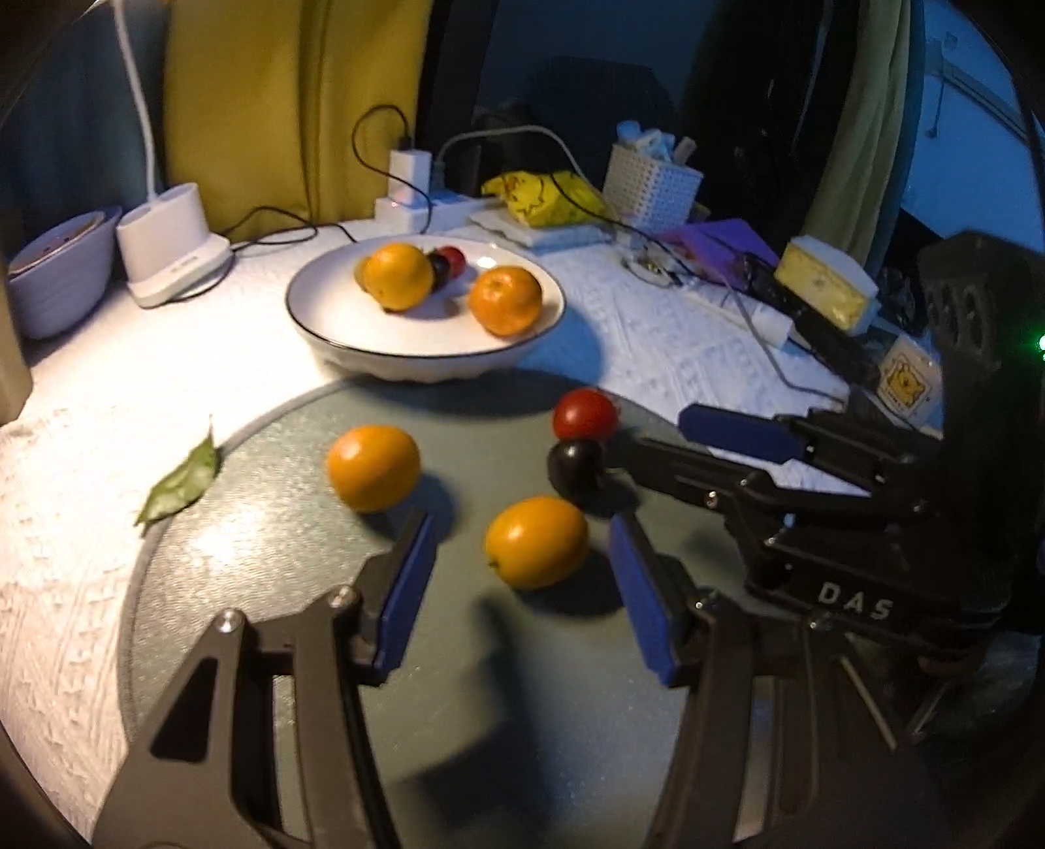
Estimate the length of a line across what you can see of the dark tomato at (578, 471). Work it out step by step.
Real size ~ 2.4 cm
Endpoints: (548, 473), (604, 470)
Apparent size = sqrt((604 - 548)**2 + (473 - 470)**2) = 56 px
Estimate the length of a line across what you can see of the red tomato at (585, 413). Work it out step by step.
Real size ~ 3.0 cm
Endpoints: (554, 413), (618, 415)
Apparent size = sqrt((618 - 554)**2 + (415 - 413)**2) = 64 px
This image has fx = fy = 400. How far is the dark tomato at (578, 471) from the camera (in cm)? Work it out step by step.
Distance from the camera = focal length * real size / apparent size = 400 * 2.4 / 56 = 17.1 cm
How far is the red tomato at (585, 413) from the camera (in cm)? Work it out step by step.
Distance from the camera = focal length * real size / apparent size = 400 * 3.0 / 64 = 18.8 cm
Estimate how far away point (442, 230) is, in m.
0.38
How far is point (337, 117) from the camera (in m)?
0.28
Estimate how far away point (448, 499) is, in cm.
16.4
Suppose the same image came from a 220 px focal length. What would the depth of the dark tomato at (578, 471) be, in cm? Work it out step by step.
Distance from the camera = focal length * real size / apparent size = 220 * 2.4 / 56 = 9.4 cm
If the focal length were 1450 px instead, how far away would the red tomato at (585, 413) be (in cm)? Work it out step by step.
Distance from the camera = focal length * real size / apparent size = 1450 * 3.0 / 64 = 68.0 cm
